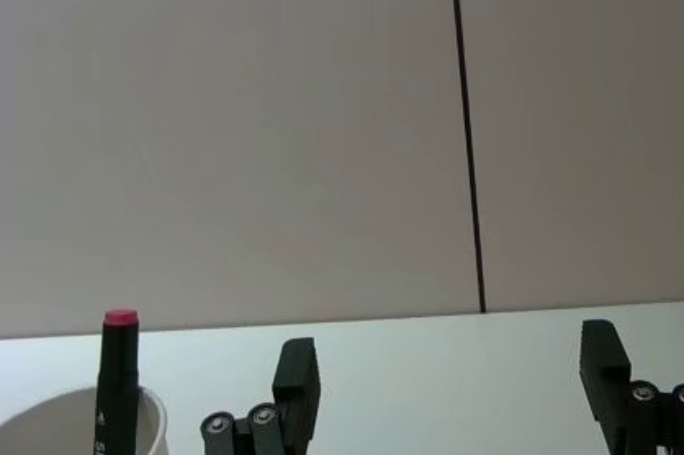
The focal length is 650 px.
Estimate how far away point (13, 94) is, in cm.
46.1
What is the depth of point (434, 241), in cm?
49.2
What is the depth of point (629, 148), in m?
0.45
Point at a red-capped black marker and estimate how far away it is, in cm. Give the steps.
Position in the image: (118, 362)
Endpoints: (95, 407), (136, 409)
Span in the image = √((136 - 95)² + (409 - 407)²) = 41 px
Physical span ≈ 1.7 cm
Depth = focal length × physical span / span in the image = 650 × 1.7 / 41 = 27.0 cm
